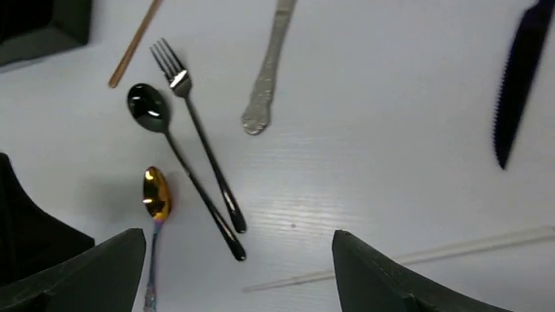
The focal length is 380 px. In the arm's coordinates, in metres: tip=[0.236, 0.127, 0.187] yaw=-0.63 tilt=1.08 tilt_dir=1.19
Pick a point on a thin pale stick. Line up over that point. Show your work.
Thin pale stick: at (540, 234)
Spot straight below the gripper: (336, 246)
Error right in the image ~ 0.137 m
Error up in the image ~ 0.007 m
Image right, in the arm's axes = (cos(yaw), sin(yaw)) = (cos(-0.63), sin(-0.63)) = (0.808, -0.589)
Image up, in the arm's axes = (-sin(yaw), cos(yaw)) = (0.589, 0.808)
Move = error right * image right + error up * image up = 0.137 * (0.808, -0.589) + 0.007 * (0.589, 0.808) = (0.115, -0.075) m
Goal = tip + move = (0.236, 0.127) + (0.115, -0.075) = (0.351, 0.052) m
Length of the move = sqrt(0.115**2 + (-0.075)**2) = 0.137 m
Already lined up (within 0.02 m)? 0.137 >= 0.02, so no
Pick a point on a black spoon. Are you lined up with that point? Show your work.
Black spoon: at (148, 107)
Spot straight below the gripper: (336, 246)
Error right in the image ~ -0.175 m
Error up in the image ~ 0.135 m
Image right, in the arm's axes = (cos(yaw), sin(yaw)) = (cos(-0.63), sin(-0.63)) = (0.808, -0.589)
Image up, in the arm's axes = (-sin(yaw), cos(yaw)) = (0.589, 0.808)
Move = error right * image right + error up * image up = -0.175 * (0.808, -0.589) + 0.135 * (0.589, 0.808) = (-0.062, 0.212) m
Goal = tip + move = (0.236, 0.127) + (-0.062, 0.212) = (0.174, 0.339) m
Length of the move = sqrt((-0.062)**2 + 0.212**2) = 0.221 m
Lined up (within 0.02 m)? 0.221 >= 0.02, so no
